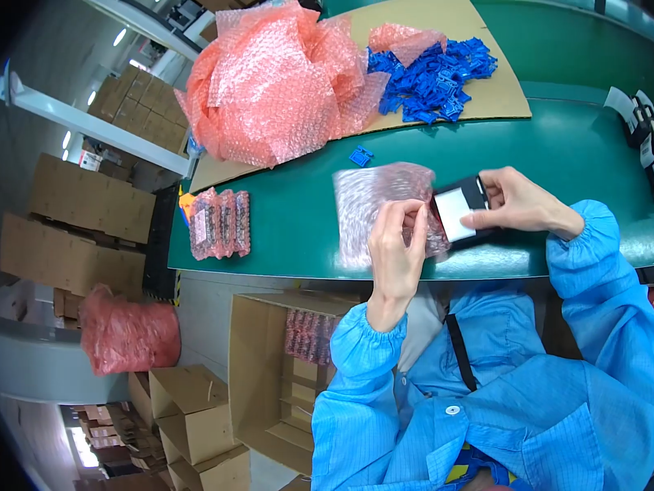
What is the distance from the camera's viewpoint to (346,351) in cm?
30.2

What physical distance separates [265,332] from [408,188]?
0.78 metres

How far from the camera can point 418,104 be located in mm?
351

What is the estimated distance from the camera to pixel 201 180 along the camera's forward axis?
63.6 cm

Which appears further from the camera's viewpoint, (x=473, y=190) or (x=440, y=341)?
(x=440, y=341)

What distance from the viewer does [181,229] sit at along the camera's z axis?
685 millimetres

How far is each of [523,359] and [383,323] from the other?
1.111 ft

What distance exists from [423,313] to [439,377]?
167 millimetres

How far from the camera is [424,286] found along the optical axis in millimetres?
594

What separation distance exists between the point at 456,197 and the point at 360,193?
14.0 centimetres

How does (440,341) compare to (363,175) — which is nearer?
(363,175)

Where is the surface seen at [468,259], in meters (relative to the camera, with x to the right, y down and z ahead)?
(0.194, 0.020, 0.309)

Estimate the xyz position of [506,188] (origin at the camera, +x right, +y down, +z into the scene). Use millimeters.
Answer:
(194, -62, 219)

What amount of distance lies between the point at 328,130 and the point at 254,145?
147mm

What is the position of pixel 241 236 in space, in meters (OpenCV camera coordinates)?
(-0.176, -0.017, 0.497)

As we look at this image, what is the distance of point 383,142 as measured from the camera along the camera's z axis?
1.318 ft

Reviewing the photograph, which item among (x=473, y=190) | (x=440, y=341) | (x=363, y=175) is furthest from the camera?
(x=440, y=341)

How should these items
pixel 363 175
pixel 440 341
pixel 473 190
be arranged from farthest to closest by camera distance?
pixel 440 341, pixel 363 175, pixel 473 190

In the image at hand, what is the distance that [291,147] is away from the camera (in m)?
0.43

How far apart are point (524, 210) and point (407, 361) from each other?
0.42 m

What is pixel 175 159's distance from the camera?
64.1 cm

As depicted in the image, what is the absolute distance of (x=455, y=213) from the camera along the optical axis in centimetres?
26.6
